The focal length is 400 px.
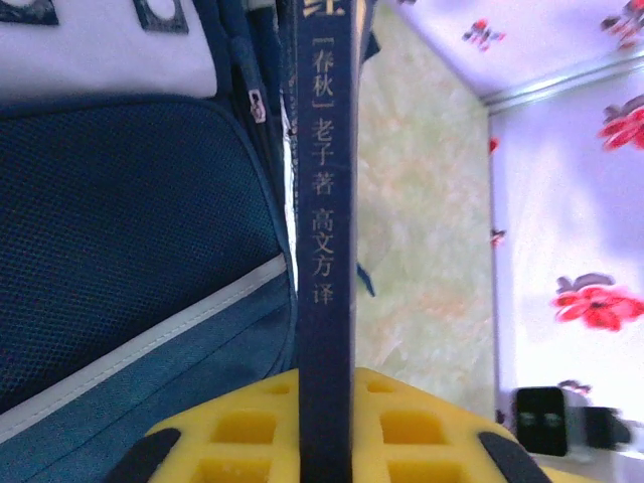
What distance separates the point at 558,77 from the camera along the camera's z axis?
641mm

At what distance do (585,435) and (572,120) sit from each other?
22.54 inches

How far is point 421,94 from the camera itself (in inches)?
20.56

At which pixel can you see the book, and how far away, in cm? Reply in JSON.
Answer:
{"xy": [325, 252], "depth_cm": 5.7}

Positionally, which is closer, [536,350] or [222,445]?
[222,445]

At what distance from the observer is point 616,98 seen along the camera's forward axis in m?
0.60

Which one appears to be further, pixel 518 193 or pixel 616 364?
pixel 518 193

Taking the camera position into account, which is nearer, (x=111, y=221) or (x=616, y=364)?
(x=111, y=221)

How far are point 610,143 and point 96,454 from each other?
73.3 cm

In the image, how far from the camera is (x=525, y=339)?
2.128 ft

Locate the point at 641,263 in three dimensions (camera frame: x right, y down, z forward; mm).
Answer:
(456, 31, 558)

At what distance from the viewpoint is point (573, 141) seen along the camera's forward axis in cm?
63.6

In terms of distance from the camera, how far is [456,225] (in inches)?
22.20

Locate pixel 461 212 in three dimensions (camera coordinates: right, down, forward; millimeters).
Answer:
(206, -42, 582)

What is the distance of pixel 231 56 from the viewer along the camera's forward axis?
222mm

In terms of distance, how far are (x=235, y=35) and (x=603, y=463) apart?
32.6 centimetres

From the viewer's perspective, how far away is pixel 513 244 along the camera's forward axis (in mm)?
679

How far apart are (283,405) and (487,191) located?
0.67m
